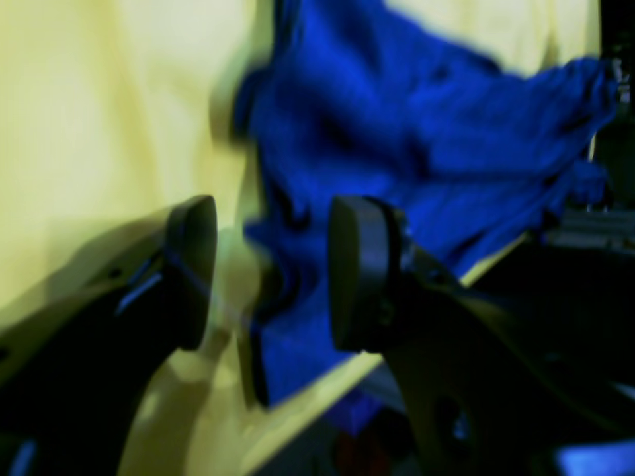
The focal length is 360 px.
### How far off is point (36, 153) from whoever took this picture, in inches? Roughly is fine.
3 inches.

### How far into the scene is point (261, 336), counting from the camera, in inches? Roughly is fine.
6 inches.

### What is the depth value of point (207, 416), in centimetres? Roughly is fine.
14 centimetres.

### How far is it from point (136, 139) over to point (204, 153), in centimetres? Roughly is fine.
2 centimetres.

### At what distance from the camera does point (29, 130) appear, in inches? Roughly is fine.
3 inches.

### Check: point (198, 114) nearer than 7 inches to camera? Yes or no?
Yes.

